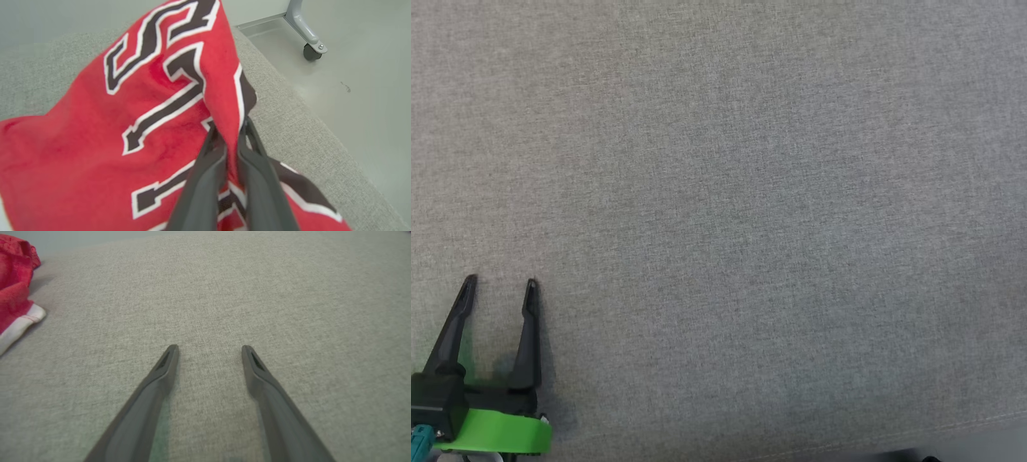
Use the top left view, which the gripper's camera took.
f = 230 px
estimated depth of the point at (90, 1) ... 47cm
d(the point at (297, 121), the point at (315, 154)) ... 3cm
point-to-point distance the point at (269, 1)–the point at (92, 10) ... 52cm
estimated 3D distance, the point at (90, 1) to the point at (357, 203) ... 56cm
